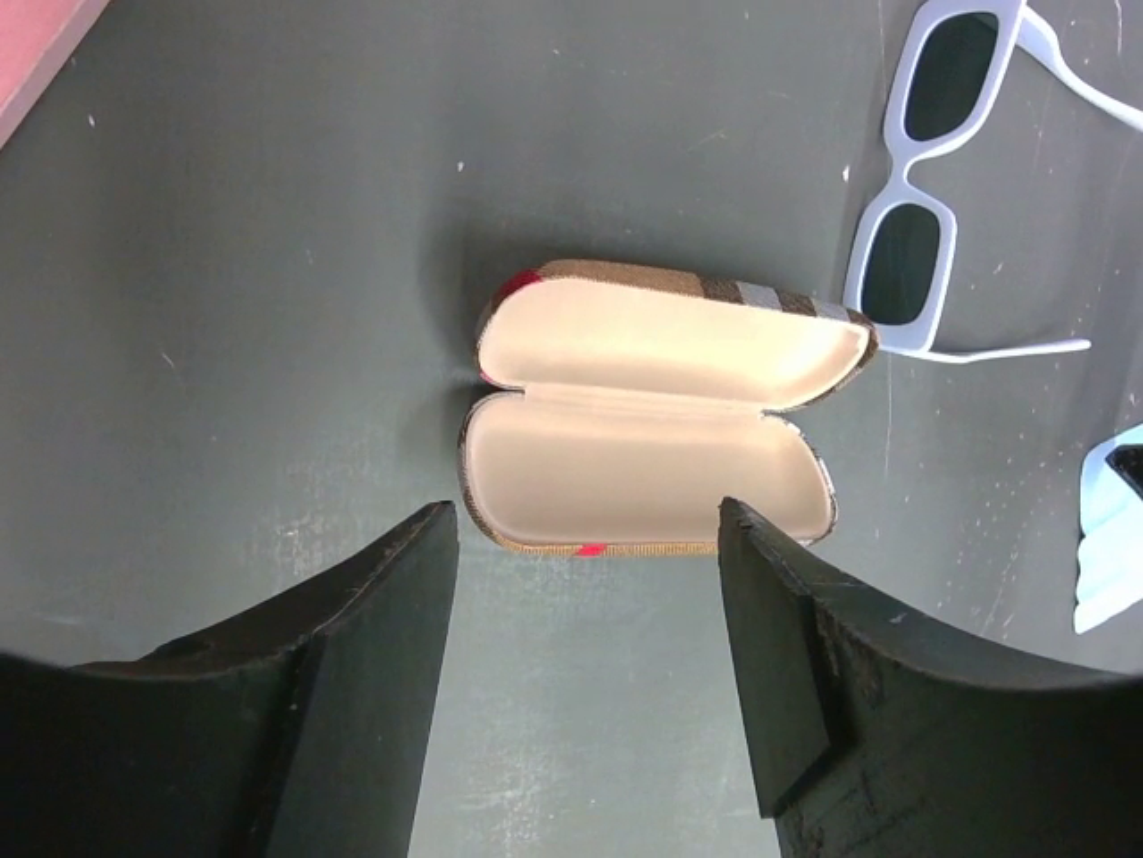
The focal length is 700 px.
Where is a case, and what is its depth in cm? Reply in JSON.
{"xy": [649, 379], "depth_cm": 27.6}
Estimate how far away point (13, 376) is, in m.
0.20
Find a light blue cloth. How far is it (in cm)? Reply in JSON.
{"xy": [1109, 585], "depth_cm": 46.9}
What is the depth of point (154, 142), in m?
0.20
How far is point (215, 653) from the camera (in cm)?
7.1
